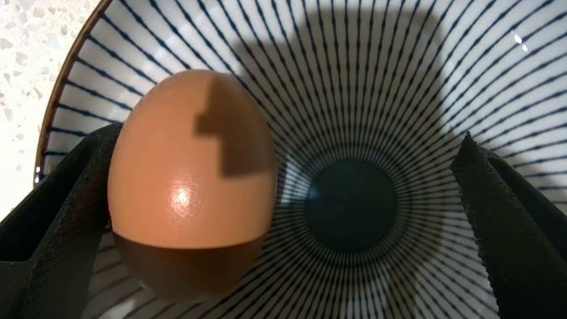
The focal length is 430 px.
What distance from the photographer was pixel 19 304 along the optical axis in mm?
64

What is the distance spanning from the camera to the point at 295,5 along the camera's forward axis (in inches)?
5.51

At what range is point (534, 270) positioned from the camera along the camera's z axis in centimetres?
8.7

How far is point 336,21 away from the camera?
0.470ft

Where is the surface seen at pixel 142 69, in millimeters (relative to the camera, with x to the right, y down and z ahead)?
(-43, -27, 128)

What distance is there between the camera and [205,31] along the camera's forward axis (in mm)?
135

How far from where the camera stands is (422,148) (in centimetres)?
15.2

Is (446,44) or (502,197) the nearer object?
(502,197)

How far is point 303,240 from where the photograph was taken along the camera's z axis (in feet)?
0.486

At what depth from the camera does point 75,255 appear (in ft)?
0.280

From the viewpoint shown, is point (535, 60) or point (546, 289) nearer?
point (546, 289)

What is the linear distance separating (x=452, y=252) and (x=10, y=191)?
0.149 metres

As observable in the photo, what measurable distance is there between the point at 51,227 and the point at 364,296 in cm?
10.6

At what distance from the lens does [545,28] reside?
0.136 meters

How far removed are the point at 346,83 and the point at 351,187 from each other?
0.116 ft

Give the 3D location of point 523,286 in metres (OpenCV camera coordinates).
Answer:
(0.049, 0.026, 0.090)

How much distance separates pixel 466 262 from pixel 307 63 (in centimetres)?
8.7

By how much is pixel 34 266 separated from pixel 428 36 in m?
0.132

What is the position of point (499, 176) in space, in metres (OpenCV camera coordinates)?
(0.052, 0.004, 0.107)

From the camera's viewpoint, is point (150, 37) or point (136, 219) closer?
point (136, 219)
